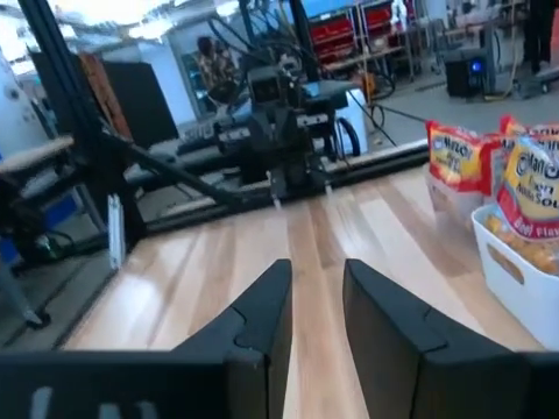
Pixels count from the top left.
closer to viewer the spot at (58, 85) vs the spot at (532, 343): spot at (532, 343)
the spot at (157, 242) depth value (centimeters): 74.5
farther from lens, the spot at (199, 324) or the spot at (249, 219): spot at (249, 219)
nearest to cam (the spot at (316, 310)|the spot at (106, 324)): spot at (316, 310)
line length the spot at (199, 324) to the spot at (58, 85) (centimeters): 52.3
